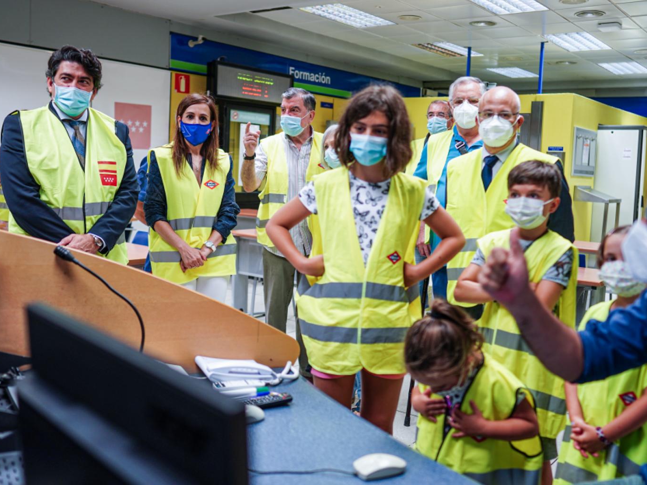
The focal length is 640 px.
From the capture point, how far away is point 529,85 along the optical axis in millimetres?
12380

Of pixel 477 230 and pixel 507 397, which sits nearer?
pixel 507 397

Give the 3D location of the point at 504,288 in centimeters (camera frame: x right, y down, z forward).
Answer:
(28, 7, 102)

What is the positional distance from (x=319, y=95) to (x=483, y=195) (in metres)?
7.07

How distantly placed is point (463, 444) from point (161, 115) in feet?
19.7

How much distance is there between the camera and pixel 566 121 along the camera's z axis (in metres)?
7.04

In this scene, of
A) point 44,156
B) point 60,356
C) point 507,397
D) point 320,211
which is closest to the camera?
point 60,356

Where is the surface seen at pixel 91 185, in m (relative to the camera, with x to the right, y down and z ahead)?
(-0.87, -0.21, 2.35)

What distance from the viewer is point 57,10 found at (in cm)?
569

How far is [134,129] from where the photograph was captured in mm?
6554

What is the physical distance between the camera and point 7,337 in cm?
150

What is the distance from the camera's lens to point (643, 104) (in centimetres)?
1175

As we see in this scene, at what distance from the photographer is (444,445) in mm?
1546

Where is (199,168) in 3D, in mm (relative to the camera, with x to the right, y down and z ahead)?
(-591, -352, 3022)

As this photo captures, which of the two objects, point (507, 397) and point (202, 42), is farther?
point (202, 42)

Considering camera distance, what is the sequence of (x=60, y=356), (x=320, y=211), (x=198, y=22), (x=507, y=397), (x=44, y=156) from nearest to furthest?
(x=60, y=356), (x=507, y=397), (x=320, y=211), (x=44, y=156), (x=198, y=22)

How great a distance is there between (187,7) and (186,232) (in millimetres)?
3994

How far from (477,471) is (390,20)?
6.49 metres

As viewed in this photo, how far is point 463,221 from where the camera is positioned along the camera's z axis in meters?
2.53

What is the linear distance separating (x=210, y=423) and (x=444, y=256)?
58.4 inches

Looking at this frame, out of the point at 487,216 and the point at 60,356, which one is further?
the point at 487,216

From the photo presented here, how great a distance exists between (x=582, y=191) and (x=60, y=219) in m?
6.50

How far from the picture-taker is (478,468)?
153cm
